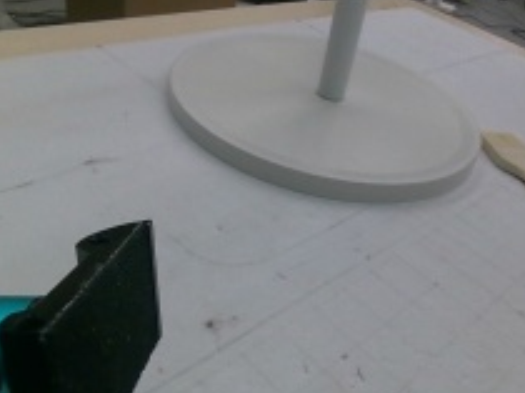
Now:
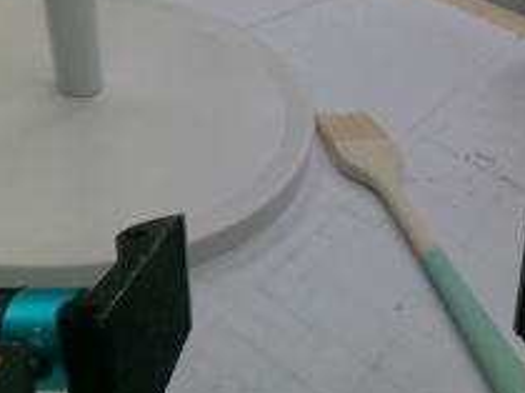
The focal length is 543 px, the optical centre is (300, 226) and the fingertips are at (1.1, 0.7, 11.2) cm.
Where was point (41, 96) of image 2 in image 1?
[306, 97]
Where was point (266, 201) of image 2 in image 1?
[458, 170]
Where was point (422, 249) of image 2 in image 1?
out of view
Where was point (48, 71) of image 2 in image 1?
[314, 82]
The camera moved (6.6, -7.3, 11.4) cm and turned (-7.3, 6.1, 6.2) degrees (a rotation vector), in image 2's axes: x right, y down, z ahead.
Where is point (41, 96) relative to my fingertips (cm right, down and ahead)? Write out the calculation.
Same point in image 1: (306, 97)
Lens distortion: small
With the camera's turn undone = (306, 97) rotated by (7.3, -6.1, -6.2) degrees = (229, 24)
Parallax in x = 229 − 41 = 188 px
Pixels from centre = 229 − 300 = -71 px
Depth = (focal length × move right − pixels from centre × move ahead) / parallax = (543 × 6.6 − (-71) × 11.4) / 188 = (3583.8 − (-809.4)) / 188 = 4393.2 / 188 = 23.4 cm
Right of the camera = (x − centre x) × depth / focal length = (41 − 300) × 23.4 / 543 = -11.2 cm
Down from the camera = (y − centre y) × depth / focal length = (96 − 226) × 23.4 / 543 = -5.6 cm
Offset = (right, down, depth) − fingertips = (-11.2, -5.6, 23.4) − (1.1, 0.7, 11.2) = (-12.3, -6.3, 12.2) cm
Between the fingers? no
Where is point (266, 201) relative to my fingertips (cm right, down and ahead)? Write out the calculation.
Same point in image 1: (458, 170)
Lens distortion: small
With the camera's turn undone = (458, 170) rotated by (7.3, -6.1, -6.2) degrees = (389, 87)
Parallax in x = 389 − 266 = 123 px
Pixels from centre = 389 − 300 = 89 px
Depth = (focal length × move right − pixels from centre × move ahead) / parallax = (543 × 6.6 − 89 × 11.4) / 123 = (3583.8 − 1014.6) / 123 = 2569.2 / 123 = 20.9 cm
Right of the camera = (x − centre x) × depth / focal length = (266 − 300) × 20.9 / 543 = -1.3 cm
Down from the camera = (y − centre y) × depth / focal length = (201 − 226) × 20.9 / 543 = -1.0 cm
Offset = (right, down, depth) − fingertips = (-1.3, -1.0, 20.9) − (1.1, 0.7, 11.2) = (-2.4, -1.7, 9.7) cm
Between the fingers? no
